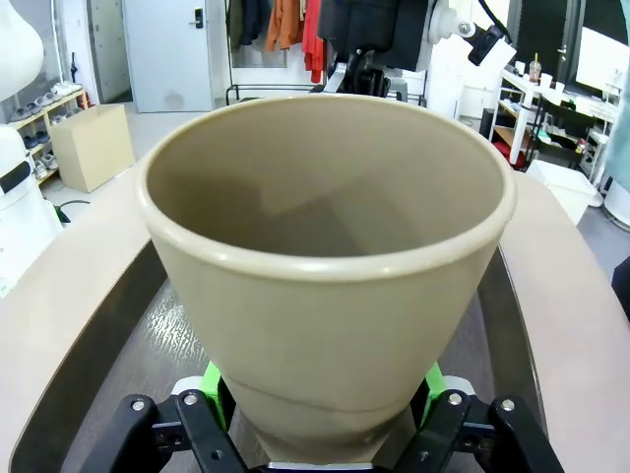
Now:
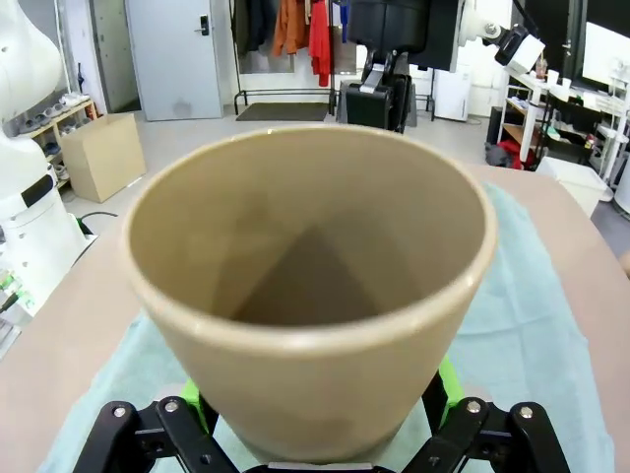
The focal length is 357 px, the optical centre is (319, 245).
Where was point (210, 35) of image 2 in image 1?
[204, 28]
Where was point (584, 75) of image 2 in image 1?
[577, 80]
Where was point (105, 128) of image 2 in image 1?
[96, 118]
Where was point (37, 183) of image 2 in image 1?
[15, 170]
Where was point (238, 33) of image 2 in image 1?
[232, 26]
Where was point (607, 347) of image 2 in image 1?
[581, 353]
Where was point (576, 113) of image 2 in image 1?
[568, 118]
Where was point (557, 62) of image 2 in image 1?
[552, 66]
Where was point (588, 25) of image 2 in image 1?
[584, 30]
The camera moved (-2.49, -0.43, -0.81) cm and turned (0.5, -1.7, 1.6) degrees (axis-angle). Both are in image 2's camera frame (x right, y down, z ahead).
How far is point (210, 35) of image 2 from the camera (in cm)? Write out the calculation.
In image 1: (204, 28)
Lens distortion: too large to triangulate
Depth ≈ 296.8 cm
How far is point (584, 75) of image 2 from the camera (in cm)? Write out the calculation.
In image 1: (577, 80)
Lens distortion: too large to triangulate
Depth ≈ 189.7 cm
